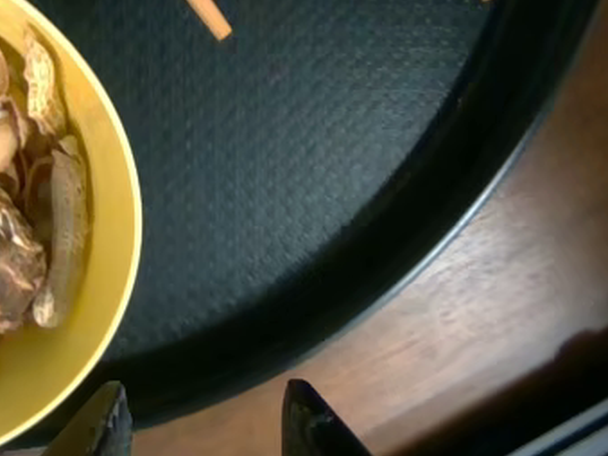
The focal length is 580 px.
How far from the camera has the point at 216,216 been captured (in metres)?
0.19

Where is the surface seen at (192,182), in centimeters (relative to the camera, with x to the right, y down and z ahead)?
(-3.5, -1.4, 18.1)

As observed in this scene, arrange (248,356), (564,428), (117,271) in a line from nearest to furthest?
(117,271)
(248,356)
(564,428)

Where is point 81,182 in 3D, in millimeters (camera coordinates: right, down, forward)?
(-58, -12, 147)

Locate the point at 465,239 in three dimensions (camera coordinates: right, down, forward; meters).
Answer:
(0.060, 0.004, 0.232)

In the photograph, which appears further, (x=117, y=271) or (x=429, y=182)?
(x=429, y=182)

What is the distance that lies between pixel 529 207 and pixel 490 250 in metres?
0.02

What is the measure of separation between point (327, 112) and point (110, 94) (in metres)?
0.07

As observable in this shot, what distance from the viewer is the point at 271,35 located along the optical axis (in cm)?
17.8

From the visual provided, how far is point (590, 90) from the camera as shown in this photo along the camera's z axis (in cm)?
23.3

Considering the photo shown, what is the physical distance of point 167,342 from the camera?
19.3cm

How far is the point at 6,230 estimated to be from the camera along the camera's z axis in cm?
13.2

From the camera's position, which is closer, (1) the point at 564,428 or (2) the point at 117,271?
(2) the point at 117,271

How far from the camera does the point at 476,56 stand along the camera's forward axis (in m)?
0.21

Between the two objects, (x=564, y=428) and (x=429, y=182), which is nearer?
(x=429, y=182)

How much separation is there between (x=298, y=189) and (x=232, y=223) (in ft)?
0.08

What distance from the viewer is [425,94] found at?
20.4 cm

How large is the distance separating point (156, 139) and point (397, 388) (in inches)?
5.46

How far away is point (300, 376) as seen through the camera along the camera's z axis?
0.727ft

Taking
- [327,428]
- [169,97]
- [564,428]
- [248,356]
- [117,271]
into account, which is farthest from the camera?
[564,428]

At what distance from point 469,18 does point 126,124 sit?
0.12 meters

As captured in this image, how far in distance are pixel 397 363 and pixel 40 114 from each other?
0.17 meters

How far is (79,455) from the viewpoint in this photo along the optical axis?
0.217 ft
